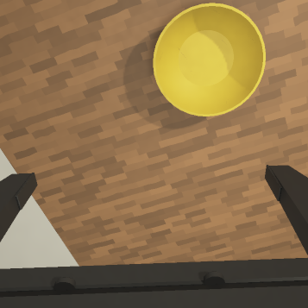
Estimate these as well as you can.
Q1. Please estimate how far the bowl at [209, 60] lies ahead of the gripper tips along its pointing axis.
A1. 26.9 cm

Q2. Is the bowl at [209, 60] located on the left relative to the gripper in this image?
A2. no

